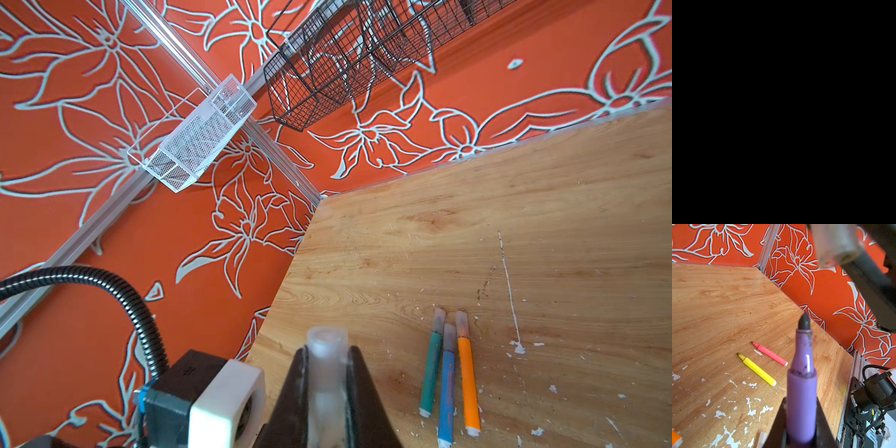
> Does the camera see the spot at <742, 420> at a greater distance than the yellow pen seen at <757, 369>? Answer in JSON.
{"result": false}
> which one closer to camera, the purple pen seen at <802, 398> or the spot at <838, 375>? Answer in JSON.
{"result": "purple pen seen at <802, 398>"}
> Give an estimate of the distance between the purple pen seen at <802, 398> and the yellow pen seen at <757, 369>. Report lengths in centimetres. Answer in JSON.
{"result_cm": 28.8}
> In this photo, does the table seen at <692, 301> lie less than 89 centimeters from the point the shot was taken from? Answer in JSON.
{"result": true}
